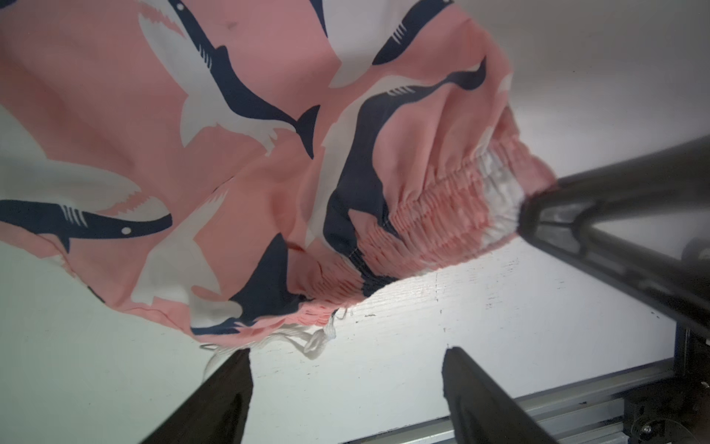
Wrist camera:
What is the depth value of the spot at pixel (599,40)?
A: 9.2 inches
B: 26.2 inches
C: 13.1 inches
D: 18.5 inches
A: 9.2 inches

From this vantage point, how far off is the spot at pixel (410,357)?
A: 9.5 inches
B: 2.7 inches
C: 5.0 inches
A: 9.5 inches

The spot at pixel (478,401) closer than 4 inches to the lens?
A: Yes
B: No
A: Yes

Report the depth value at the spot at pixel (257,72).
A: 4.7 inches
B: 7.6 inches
B: 7.6 inches

